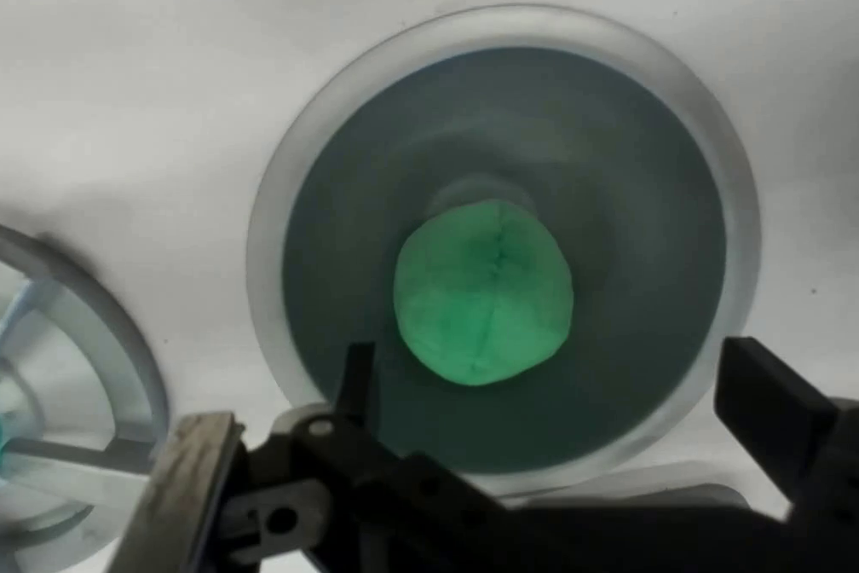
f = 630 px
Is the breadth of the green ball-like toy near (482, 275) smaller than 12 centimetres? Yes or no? Yes
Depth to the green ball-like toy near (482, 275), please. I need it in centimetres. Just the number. 17.8
